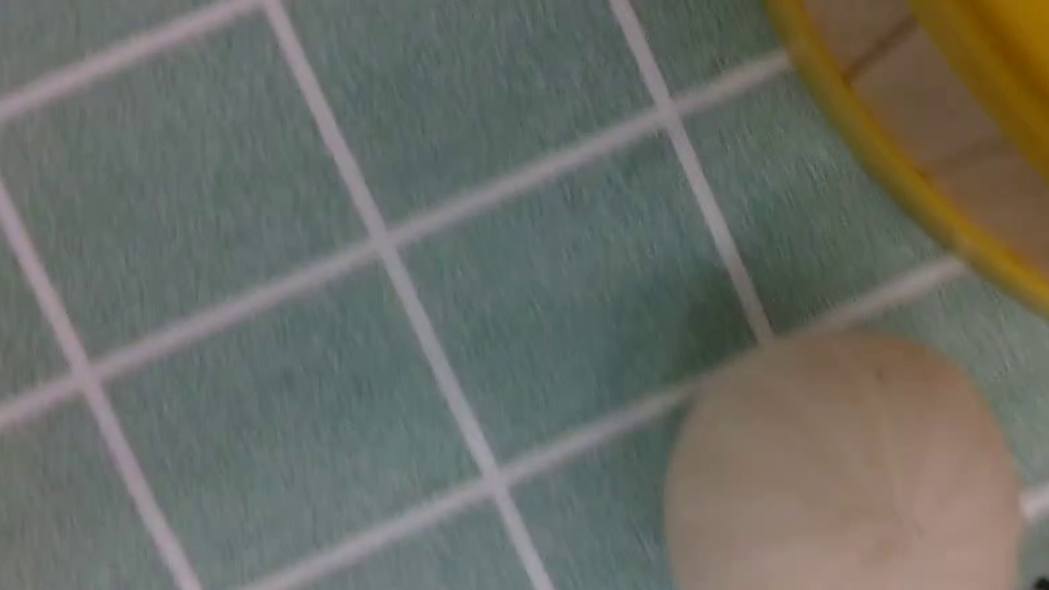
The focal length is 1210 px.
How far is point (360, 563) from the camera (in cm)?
18.8
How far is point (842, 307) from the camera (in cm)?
19.2
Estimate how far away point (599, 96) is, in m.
0.188
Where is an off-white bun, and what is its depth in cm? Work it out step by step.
Location: (842, 480)
Opposite edges: (665, 515), (1021, 515)
Size in pixels = 1021 - 665 = 356 px
Real size ~ 4.9 cm
Distance = focal length * real size / size in pixels = 1210 * 4.9 / 356 = 16.7 cm
